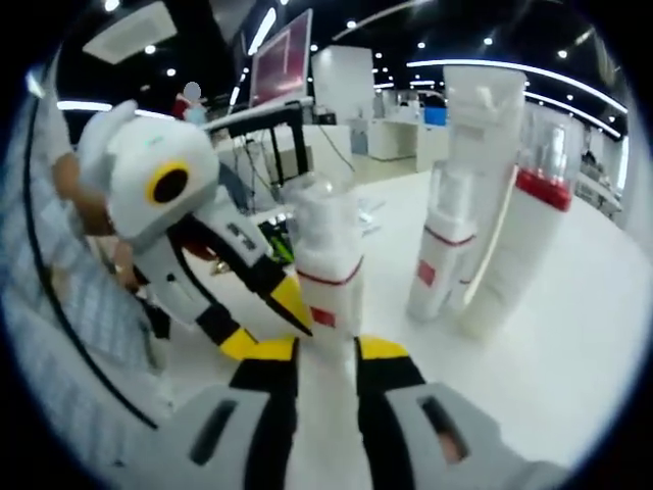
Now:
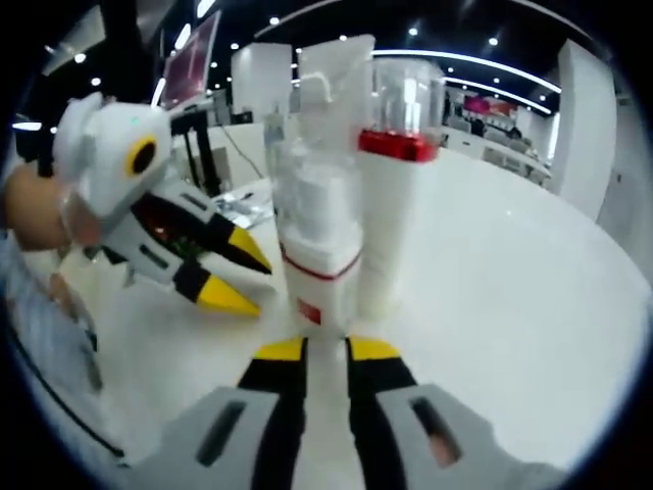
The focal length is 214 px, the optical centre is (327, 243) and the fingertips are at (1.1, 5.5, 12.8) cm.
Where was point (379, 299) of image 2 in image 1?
[488, 324]
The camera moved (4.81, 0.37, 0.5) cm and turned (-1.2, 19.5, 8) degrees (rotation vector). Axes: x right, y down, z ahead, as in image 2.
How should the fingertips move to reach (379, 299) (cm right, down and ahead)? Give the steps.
In image 1: (488, 324)
Lens distortion: too large to triangulate
Estimated depth ≈ 14.0 cm
Right of the camera ≈ 3.5 cm
Down from the camera ≈ 3.9 cm
From the fingertips = (right, down, depth) - fingertips = (3.5, 3.9, 14.0) - (1.1, 5.5, 12.8) = (2.4, -1.6, 1.2) cm
Between the fingers? maybe
